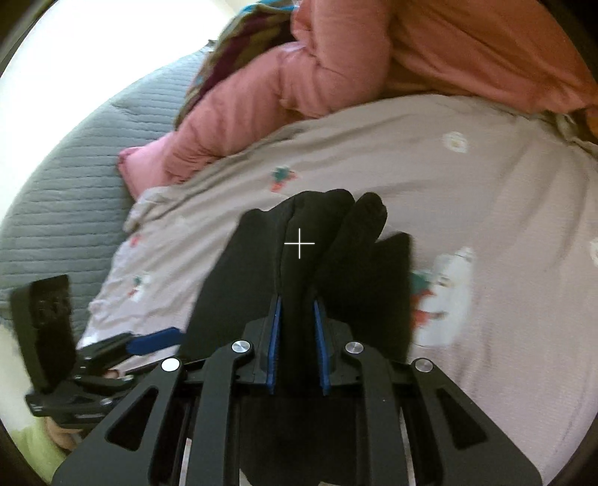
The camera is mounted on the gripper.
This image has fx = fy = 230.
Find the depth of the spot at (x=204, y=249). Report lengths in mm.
About 386 millimeters
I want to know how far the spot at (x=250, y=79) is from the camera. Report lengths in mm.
About 379 millimeters
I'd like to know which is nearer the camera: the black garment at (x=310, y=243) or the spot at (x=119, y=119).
The black garment at (x=310, y=243)
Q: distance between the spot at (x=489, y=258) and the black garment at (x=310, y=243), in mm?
About 167 millimeters
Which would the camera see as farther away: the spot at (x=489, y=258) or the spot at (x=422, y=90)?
The spot at (x=422, y=90)
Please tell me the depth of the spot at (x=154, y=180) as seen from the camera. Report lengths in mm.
About 669 millimeters
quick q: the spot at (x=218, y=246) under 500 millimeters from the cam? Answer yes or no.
Yes
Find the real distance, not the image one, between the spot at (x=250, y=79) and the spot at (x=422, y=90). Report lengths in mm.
About 344 millimeters
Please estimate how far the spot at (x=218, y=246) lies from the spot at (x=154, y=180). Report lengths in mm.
About 526 millimeters
